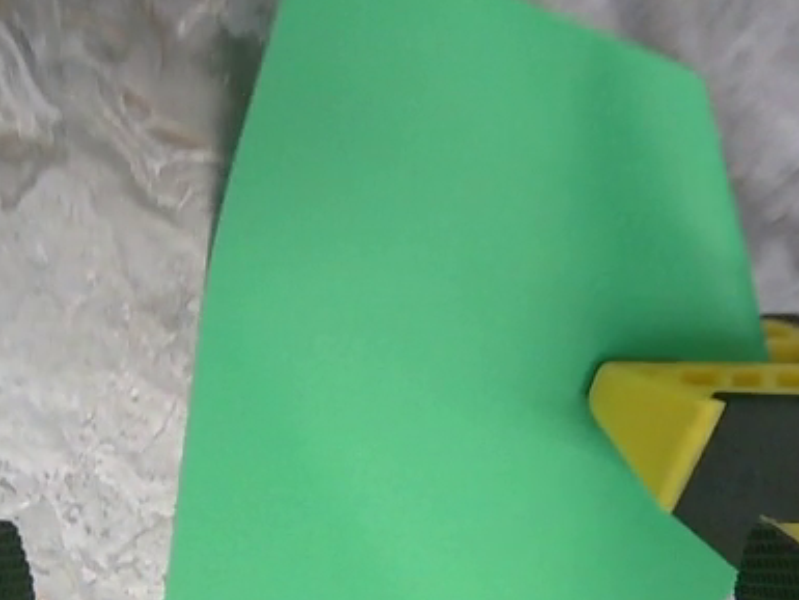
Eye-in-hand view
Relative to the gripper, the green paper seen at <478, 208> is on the right.
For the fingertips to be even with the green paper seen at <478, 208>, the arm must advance 130 mm.
